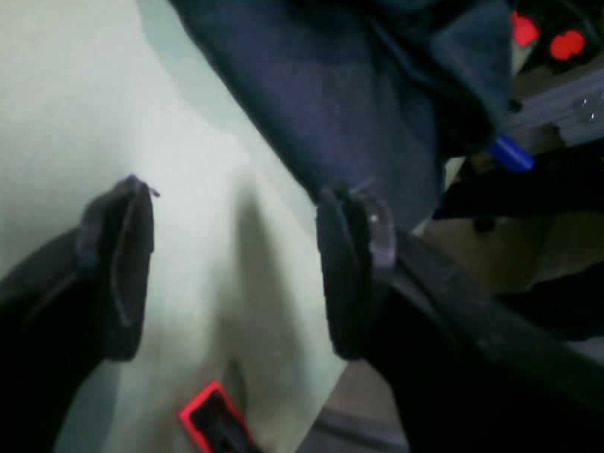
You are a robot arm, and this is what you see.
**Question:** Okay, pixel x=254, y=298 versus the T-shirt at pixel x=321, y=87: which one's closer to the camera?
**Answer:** Pixel x=254, y=298.

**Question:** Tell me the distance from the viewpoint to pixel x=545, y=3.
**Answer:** 350 mm.

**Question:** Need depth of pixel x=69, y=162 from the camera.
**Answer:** 125 mm.

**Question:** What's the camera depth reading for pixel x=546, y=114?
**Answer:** 794 mm.

